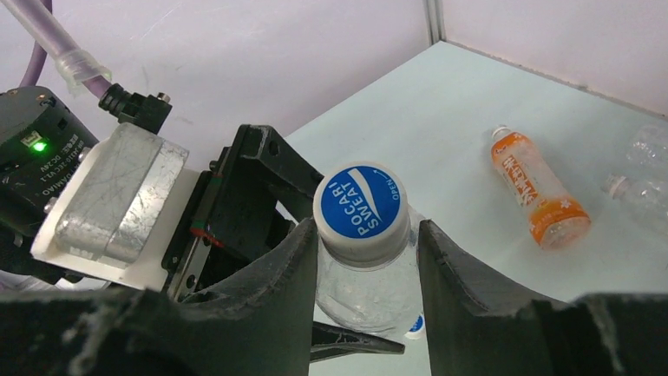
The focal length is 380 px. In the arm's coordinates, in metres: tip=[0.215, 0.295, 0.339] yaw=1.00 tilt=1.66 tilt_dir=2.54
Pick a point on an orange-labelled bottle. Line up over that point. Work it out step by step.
Orange-labelled bottle: pixel (558, 217)
Where the gripper would land: below the picture
Error right in the picture: about 0.161 m
Error up in the picture: about 0.186 m
Picture right, in the arm's axes = (cos(yaw), sin(yaw)) = (cos(1.00), sin(1.00)) = (0.540, 0.841)
Picture up, in the arm's axes = (-sin(yaw), cos(yaw)) = (-0.841, 0.540)
Move = error right * picture right + error up * picture up = 0.161 * (0.540, 0.841) + 0.186 * (-0.841, 0.540) = (-0.069, 0.236) m
Goal = tip + move = (0.215, 0.295) + (-0.069, 0.236) = (0.146, 0.531) m
Length of the move = sqrt((-0.069)^2 + 0.236^2) = 0.246 m
Lined up to begin with (within 0.02 m)? 0.246 >= 0.02, so no
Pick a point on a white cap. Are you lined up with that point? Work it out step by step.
White cap: pixel (361, 202)
Where the gripper would land: below the picture
Error right in the picture: about 0.007 m
Error up in the picture: about -0.020 m (measured in the arm's xy plane; from this camera angle, the point appears above the landing spot)
Picture right, in the arm's axes = (cos(yaw), sin(yaw)) = (cos(1.00), sin(1.00)) = (0.540, 0.841)
Picture up, in the arm's axes = (-sin(yaw), cos(yaw)) = (-0.841, 0.540)
Move = error right * picture right + error up * picture up = 0.007 * (0.540, 0.841) + (-0.020) * (-0.841, 0.540) = (0.021, -0.005) m
Goal = tip + move = (0.215, 0.295) + (0.021, -0.005) = (0.236, 0.290) m
Length of the move = sqrt(0.021^2 + (-0.005)^2) = 0.022 m
Lined up (within 0.02 m)? 0.022 >= 0.02, so no
